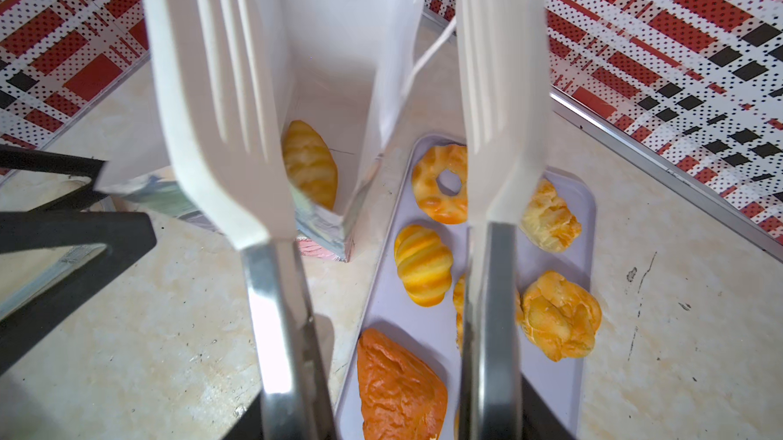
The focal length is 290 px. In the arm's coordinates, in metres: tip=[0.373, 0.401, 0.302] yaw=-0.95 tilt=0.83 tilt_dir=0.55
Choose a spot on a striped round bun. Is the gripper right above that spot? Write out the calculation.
Striped round bun: at (421, 263)
Going straight down, the gripper lands at: (370, 314)
Offset right in the image: about 0.057 m
Offset up in the image: about 0.051 m
Image right, in the arm's axes = (cos(yaw), sin(yaw)) = (cos(-0.95), sin(-0.95)) = (0.582, -0.813)
Image up, in the arm's axes = (-sin(yaw), cos(yaw)) = (0.813, 0.582)
Move = offset right * image right + offset up * image up = 0.057 * (0.582, -0.813) + 0.051 * (0.813, 0.582) = (0.075, -0.017) m
Goal = tip + move = (0.373, 0.401) + (0.075, -0.017) = (0.448, 0.384) m
Distance to move = sqrt(0.075^2 + (-0.017)^2) = 0.077 m
Lined up (within 0.02 m)? 0.077 >= 0.02, so no
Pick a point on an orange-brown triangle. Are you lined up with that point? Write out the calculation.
Orange-brown triangle: at (397, 391)
Going straight down, the gripper lands at: (370, 314)
Offset right in the image: about 0.029 m
Offset up in the image: about -0.068 m
Image right, in the arm's axes = (cos(yaw), sin(yaw)) = (cos(-0.95), sin(-0.95)) = (0.582, -0.813)
Image up, in the arm's axes = (-sin(yaw), cos(yaw)) = (0.813, 0.582)
Move = offset right * image right + offset up * image up = 0.029 * (0.582, -0.813) + (-0.068) * (0.813, 0.582) = (-0.038, -0.063) m
Goal = tip + move = (0.373, 0.401) + (-0.038, -0.063) = (0.335, 0.338) m
Distance to move = sqrt((-0.038)^2 + (-0.063)^2) = 0.074 m
Lined up (within 0.02 m)? 0.074 >= 0.02, so no
